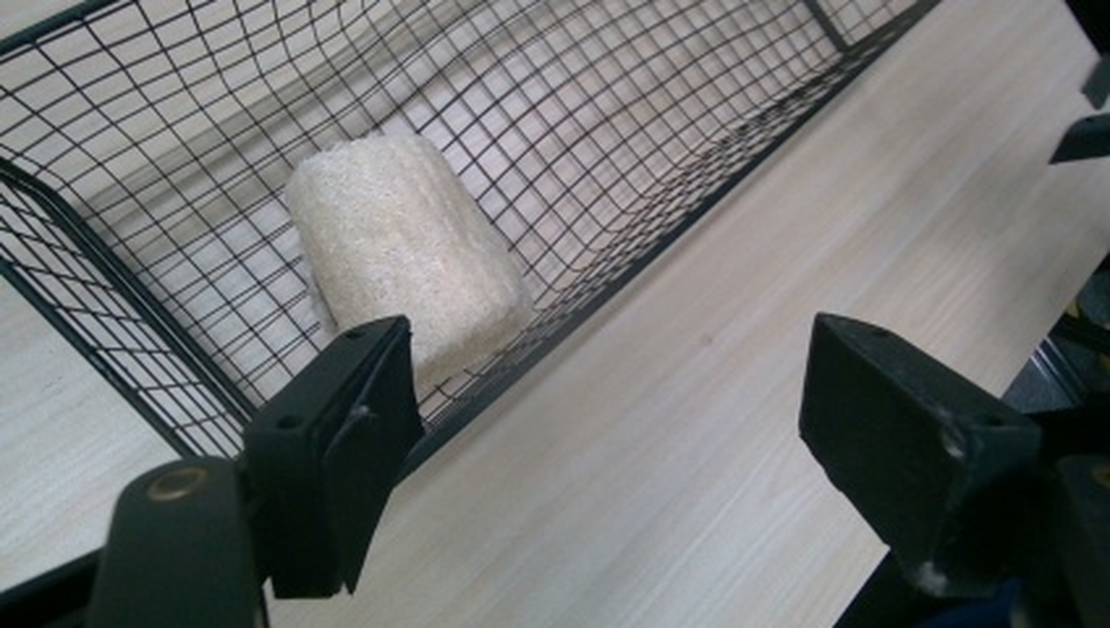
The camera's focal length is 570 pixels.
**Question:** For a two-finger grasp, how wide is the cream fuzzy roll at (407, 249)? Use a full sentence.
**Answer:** To fit around the cream fuzzy roll at (407, 249), the fingers should spread 5.9 centimetres.

